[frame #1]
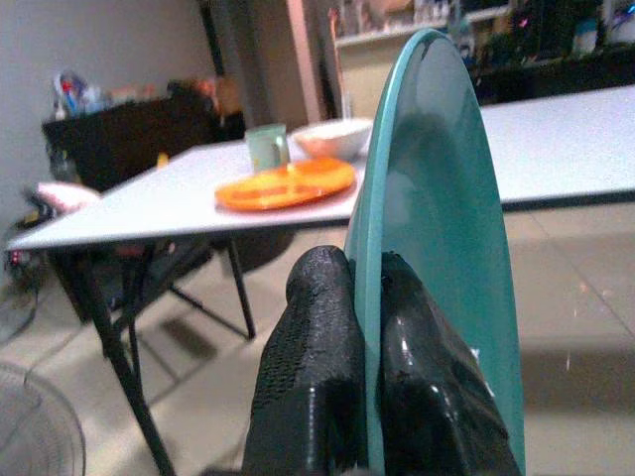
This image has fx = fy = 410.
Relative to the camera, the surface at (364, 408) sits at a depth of 6.1 cm.
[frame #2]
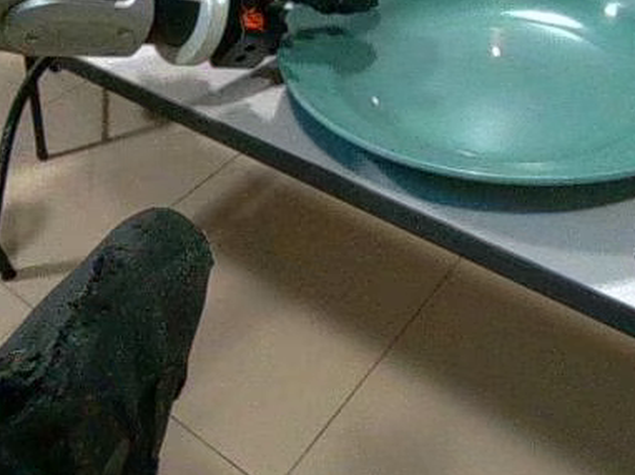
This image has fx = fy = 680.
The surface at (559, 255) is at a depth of 26.1 cm.
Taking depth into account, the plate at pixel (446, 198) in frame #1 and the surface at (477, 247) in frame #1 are 3.4 cm apart.
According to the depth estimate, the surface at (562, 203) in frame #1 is 48.4 cm from the camera.
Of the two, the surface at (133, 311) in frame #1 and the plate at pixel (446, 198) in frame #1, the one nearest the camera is the plate at pixel (446, 198) in frame #1.
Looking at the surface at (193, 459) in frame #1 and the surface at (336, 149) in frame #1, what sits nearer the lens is the surface at (336, 149) in frame #1.
